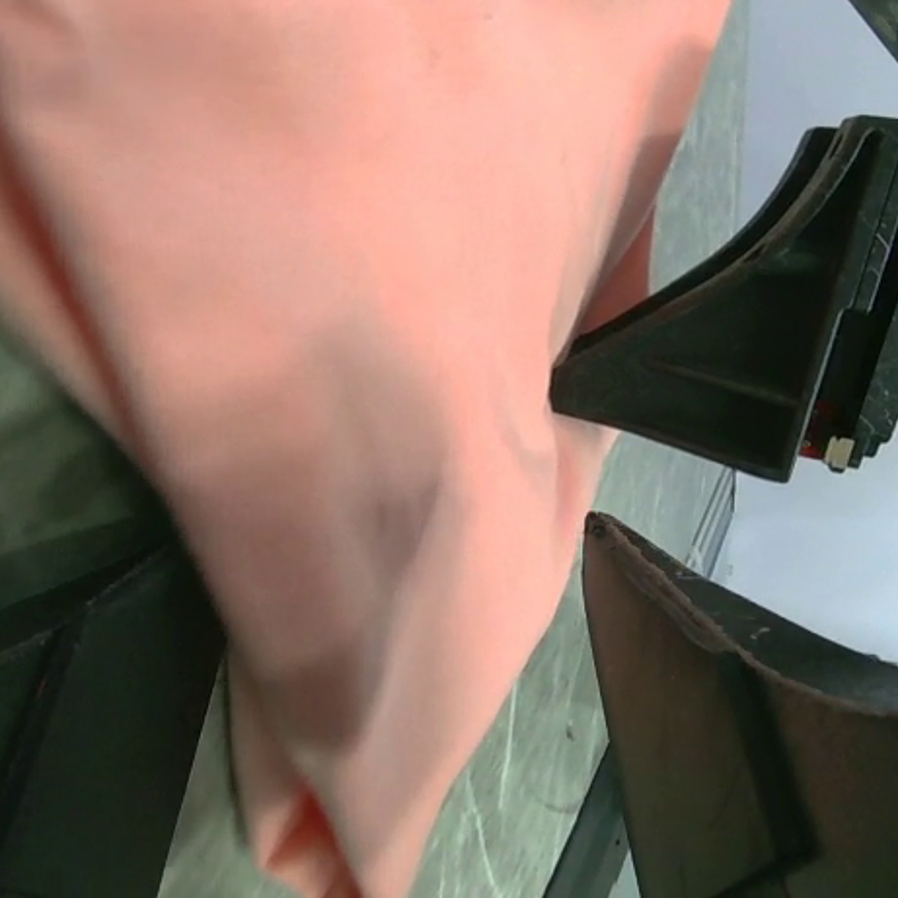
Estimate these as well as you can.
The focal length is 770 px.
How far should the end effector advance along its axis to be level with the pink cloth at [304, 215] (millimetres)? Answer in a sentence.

Counting only the direction the gripper points, the pink cloth at [304, 215] is ahead of the jaw tips by 30 millimetres.

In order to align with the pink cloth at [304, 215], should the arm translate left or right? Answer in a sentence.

The side of the gripper that the pink cloth at [304, 215] is on is the left.

